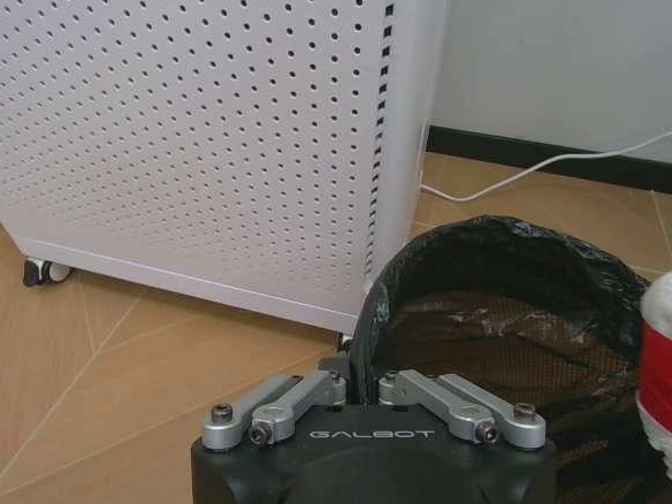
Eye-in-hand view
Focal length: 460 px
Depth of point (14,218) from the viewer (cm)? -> 61.0 cm
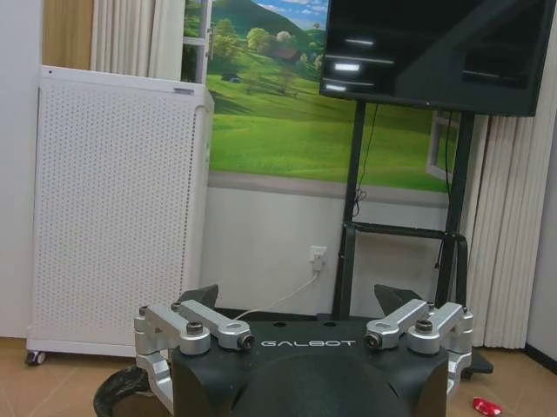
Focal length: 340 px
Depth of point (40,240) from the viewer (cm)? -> 119.5 cm
